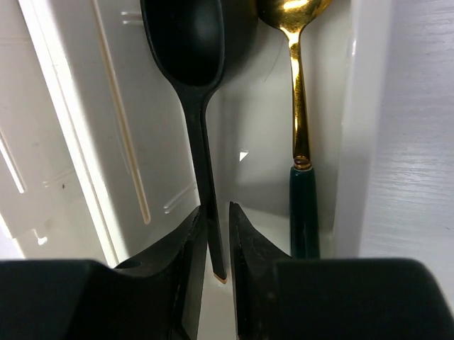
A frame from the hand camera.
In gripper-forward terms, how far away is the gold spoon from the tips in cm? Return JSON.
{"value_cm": 2.4}
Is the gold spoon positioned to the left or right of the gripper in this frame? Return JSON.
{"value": "right"}
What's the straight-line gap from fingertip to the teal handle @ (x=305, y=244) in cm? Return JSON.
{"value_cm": 4.7}
